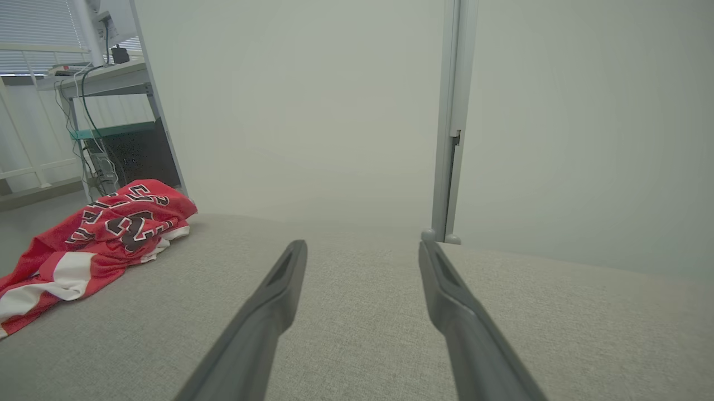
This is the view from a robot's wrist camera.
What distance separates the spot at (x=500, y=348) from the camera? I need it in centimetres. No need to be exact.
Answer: Around 6 cm.
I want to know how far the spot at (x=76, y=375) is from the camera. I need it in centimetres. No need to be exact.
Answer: Around 23 cm.
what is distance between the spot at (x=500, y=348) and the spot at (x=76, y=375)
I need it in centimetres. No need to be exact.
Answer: Around 34 cm.
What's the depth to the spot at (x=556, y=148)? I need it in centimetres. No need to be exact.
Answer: Around 54 cm.
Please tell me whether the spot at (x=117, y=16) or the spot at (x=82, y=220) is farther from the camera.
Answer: The spot at (x=117, y=16).
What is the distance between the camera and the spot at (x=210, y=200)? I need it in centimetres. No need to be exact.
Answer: Around 105 cm.
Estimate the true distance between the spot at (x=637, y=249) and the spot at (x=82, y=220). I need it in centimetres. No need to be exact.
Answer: Around 97 cm.
